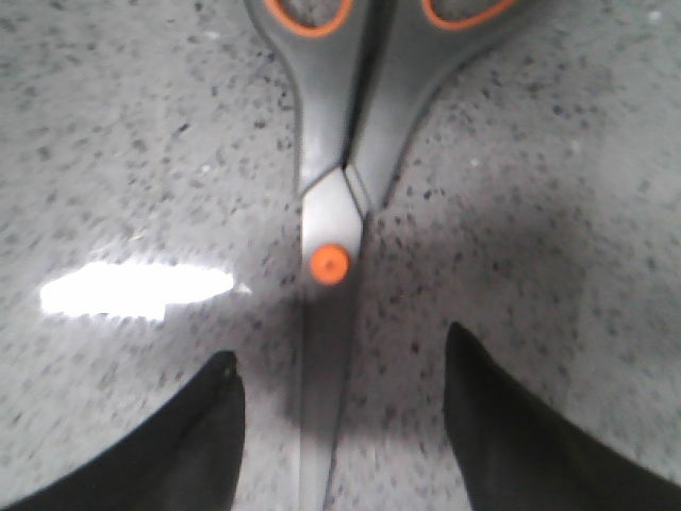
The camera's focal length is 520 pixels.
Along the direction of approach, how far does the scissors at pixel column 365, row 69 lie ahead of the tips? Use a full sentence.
The along-axis distance from the fingertips to the scissors at pixel column 365, row 69 works out to 3.9 cm.
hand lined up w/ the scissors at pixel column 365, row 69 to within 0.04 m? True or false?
false
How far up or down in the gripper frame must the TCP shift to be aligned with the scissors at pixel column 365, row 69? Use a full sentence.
In the end effector's frame, the vertical correction needed to align with the scissors at pixel column 365, row 69 is 6.5 cm up.
